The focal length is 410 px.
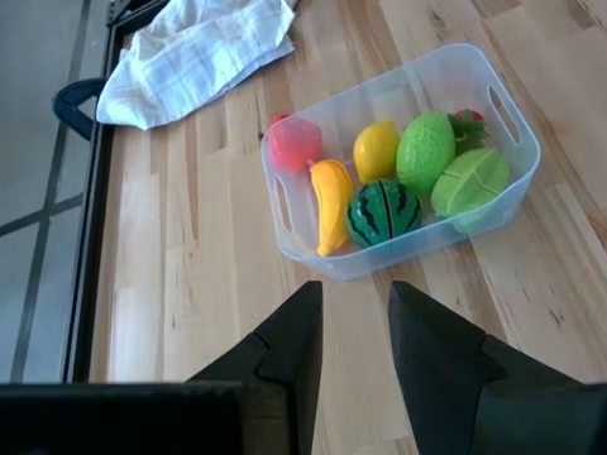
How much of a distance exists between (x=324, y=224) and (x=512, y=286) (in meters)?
0.159

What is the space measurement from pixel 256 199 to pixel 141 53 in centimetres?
30.4

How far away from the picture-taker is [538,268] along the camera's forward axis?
30.6 cm

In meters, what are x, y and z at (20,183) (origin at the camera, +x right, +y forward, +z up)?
(-1.566, 2.342, 0.242)

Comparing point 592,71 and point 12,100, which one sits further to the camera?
point 12,100

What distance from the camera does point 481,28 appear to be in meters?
0.428

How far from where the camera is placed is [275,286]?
39.2 cm

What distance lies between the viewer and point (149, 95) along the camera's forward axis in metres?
0.567

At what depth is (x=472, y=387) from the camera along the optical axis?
0.059 metres

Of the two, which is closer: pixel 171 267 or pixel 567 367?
pixel 567 367

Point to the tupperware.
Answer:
(510, 116)

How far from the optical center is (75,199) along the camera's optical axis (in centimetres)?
209.3

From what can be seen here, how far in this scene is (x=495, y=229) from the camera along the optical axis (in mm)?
330

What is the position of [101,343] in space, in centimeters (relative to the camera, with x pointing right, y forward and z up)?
(-21.6, 44.7, -12.4)

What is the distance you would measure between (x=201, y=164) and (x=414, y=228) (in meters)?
0.289

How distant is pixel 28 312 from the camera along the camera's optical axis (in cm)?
189.2

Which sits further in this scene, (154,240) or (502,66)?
(154,240)

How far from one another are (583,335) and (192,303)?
0.343 m
